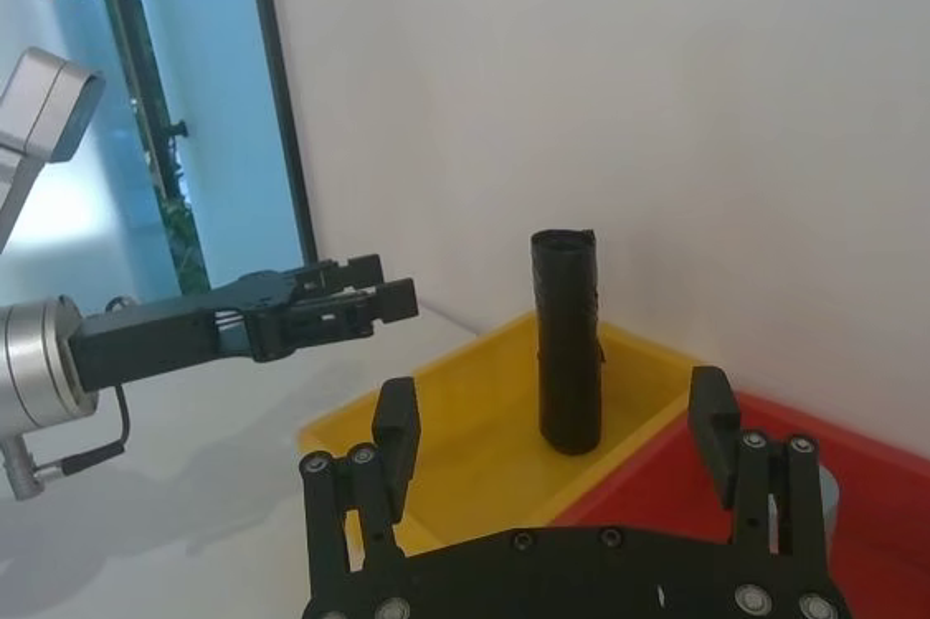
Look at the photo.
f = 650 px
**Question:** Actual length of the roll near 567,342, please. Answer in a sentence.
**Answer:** At its longest, the roll near 567,342 measures roughly 16.2 cm.

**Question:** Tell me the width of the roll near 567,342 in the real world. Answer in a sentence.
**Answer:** To grasp the roll near 567,342, the gripper must open about 4.2 cm.

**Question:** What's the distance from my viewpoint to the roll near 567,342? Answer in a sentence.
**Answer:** The camera's distance to the roll near 567,342 comes out to 43.8 cm.

